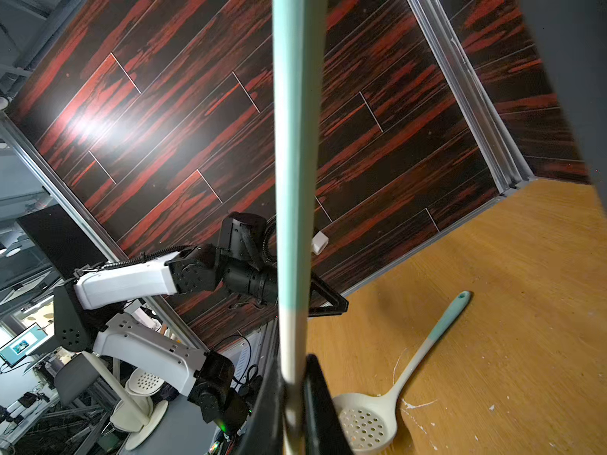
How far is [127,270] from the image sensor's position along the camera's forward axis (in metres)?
0.402

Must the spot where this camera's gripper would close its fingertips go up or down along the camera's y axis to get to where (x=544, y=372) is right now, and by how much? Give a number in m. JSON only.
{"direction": "down", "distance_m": 0.105}

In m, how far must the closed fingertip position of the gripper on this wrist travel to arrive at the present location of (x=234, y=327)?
0.830

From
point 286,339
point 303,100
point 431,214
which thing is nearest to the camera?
point 303,100

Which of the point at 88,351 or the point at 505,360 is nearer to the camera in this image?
the point at 505,360

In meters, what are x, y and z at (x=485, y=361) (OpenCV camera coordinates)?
(0.242, 0.167, 0.361)

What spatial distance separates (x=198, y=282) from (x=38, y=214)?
2.432ft

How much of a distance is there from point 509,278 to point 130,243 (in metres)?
0.935

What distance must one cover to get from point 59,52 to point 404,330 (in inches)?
40.57

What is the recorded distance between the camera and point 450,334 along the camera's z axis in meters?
0.422

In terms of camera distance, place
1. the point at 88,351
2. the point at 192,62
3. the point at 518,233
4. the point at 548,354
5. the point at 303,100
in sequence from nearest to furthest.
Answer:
the point at 303,100
the point at 548,354
the point at 88,351
the point at 518,233
the point at 192,62

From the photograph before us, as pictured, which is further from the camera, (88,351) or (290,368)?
(88,351)

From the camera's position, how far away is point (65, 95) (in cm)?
64.5

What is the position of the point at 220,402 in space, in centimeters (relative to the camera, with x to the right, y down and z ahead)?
(-15.7, 30.6, 47.0)

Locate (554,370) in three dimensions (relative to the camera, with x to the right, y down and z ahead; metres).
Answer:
(0.282, 0.151, 0.311)

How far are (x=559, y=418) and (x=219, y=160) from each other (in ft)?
2.374

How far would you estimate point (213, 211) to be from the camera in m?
0.722

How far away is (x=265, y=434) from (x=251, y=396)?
1.969 feet

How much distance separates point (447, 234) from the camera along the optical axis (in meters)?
0.630

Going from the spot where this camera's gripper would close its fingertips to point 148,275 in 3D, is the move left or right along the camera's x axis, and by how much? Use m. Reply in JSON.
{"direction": "left", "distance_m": 0.247}

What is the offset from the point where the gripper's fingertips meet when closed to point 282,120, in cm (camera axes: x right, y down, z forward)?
(0.2, -7.0, -4.5)

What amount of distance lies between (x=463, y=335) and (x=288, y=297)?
1.446 feet

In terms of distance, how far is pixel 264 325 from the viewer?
0.828m

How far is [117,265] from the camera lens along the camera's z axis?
41.0 centimetres

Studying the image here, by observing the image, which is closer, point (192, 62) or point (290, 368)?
point (290, 368)

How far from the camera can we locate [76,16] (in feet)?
1.945

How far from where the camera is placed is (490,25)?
490 millimetres
